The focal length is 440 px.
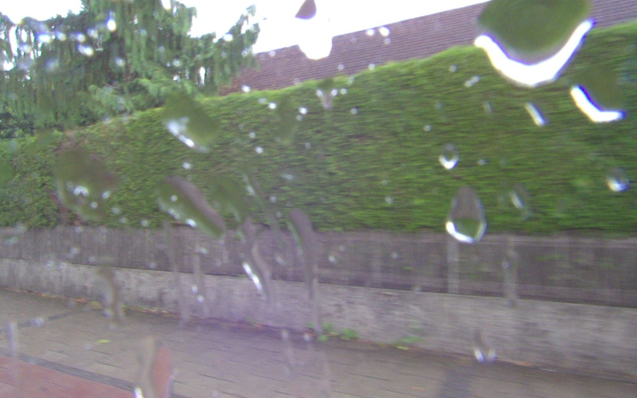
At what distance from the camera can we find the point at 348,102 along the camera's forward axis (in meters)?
4.45

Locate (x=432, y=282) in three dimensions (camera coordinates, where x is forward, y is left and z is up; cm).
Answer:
(410, -104, -74)

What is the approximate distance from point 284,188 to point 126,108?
4229 mm

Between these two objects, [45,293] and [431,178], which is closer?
[431,178]

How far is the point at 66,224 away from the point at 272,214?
405cm

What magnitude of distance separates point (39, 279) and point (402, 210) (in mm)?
6147

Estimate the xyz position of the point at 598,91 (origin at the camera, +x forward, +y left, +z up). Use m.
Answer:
(3.56, -2.13, 0.79)

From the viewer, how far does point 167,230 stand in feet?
18.4

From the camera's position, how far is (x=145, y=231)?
5811 mm

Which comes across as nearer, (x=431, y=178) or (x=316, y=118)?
(x=431, y=178)

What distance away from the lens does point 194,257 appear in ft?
17.6

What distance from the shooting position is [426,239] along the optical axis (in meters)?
4.13

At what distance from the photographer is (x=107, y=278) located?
6083 mm

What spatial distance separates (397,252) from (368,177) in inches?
29.2

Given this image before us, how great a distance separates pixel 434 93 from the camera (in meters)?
4.08

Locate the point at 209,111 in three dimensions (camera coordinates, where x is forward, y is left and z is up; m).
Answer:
(5.27, 1.33, 1.02)

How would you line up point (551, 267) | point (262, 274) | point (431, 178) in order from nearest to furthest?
point (551, 267), point (431, 178), point (262, 274)

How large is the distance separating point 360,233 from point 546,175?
1672 millimetres

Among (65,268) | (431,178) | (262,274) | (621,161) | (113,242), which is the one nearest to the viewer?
(621,161)

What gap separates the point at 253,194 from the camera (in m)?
4.86

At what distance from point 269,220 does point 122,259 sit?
260cm

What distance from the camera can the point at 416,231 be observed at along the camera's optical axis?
13.6 feet

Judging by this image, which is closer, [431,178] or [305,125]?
[431,178]
